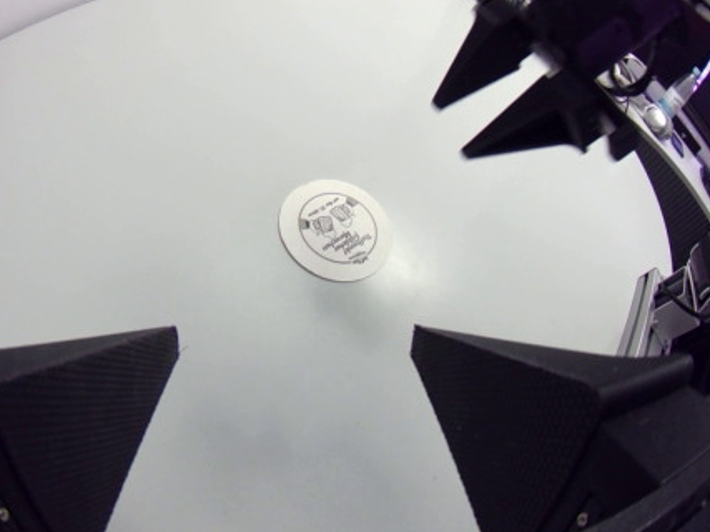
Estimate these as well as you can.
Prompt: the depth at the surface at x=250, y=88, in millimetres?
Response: The surface at x=250, y=88 sits about 371 millimetres away.

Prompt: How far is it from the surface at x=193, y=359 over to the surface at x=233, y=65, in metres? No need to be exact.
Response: I get 0.34 metres.

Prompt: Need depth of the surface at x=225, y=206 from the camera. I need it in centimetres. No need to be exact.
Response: Depth: 30 centimetres.

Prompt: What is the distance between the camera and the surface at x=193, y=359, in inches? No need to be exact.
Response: It's 9 inches away.

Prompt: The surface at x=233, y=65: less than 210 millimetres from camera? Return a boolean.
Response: False

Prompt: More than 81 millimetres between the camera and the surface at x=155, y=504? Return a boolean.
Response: True

